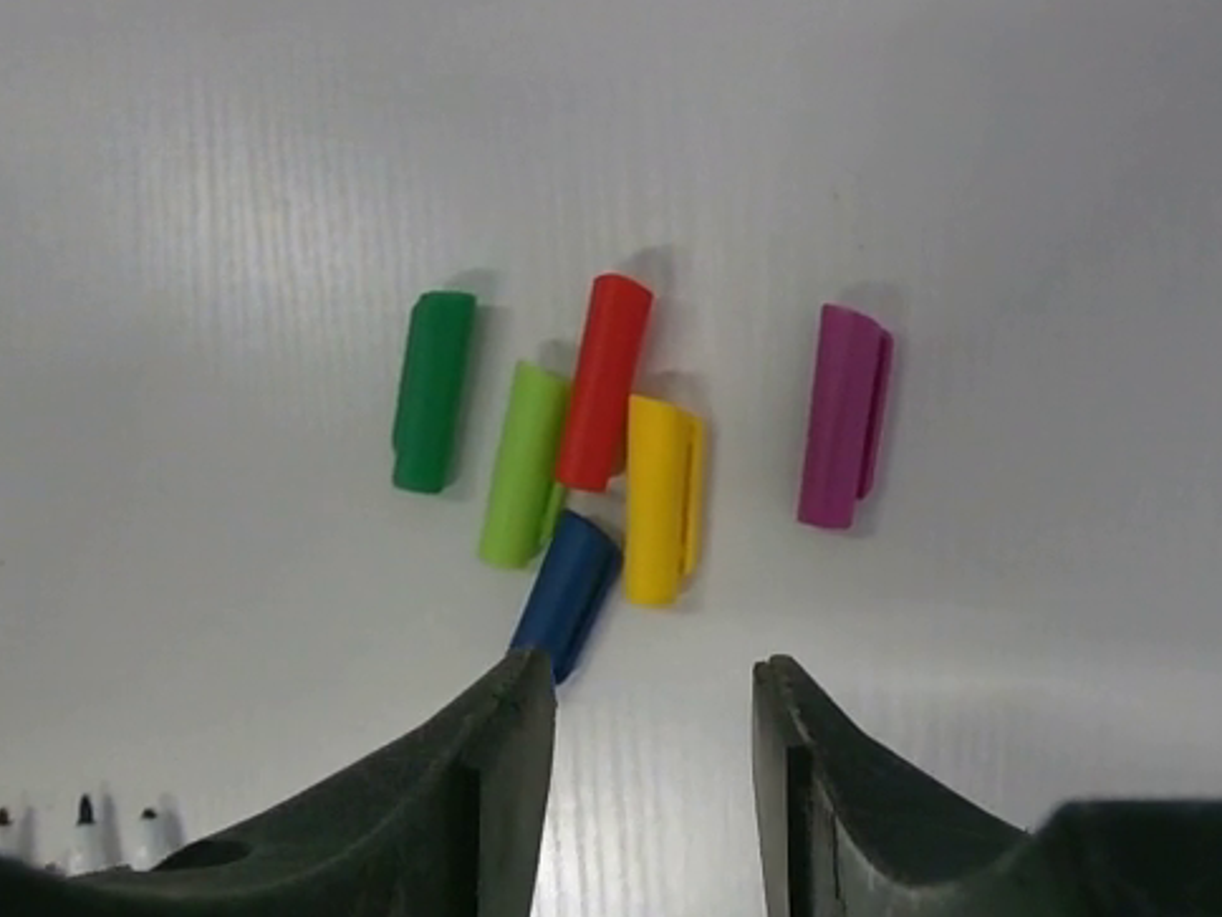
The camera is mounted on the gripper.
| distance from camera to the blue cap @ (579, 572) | 20.2 centimetres |
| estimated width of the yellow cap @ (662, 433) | 1.5 centimetres |
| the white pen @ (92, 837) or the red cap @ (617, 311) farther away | the white pen |
